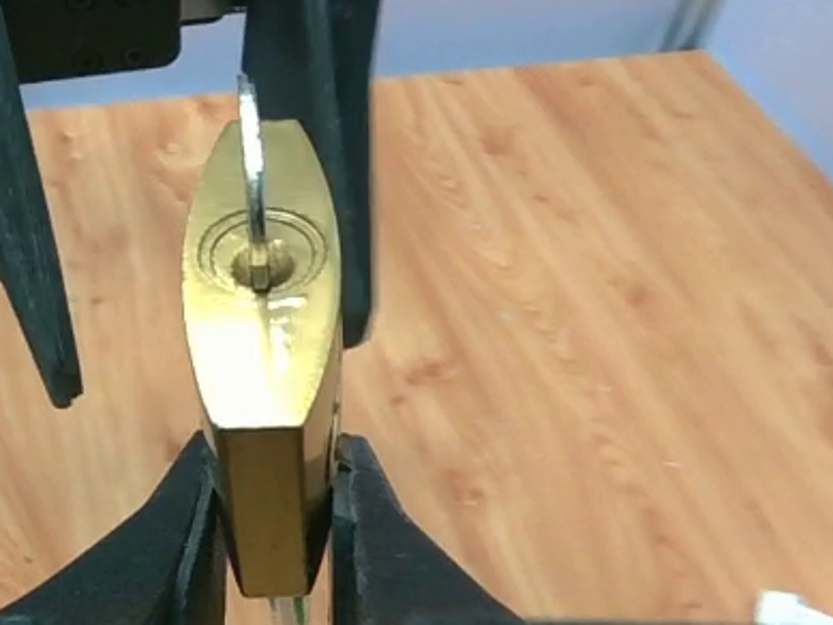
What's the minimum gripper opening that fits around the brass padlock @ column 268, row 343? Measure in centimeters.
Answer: 1.6 cm
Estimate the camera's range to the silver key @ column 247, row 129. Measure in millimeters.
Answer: 98 mm
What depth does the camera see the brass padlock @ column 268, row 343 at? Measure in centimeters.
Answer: 9.4 cm
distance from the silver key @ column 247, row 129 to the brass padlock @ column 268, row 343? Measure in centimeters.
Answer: 2.3 cm
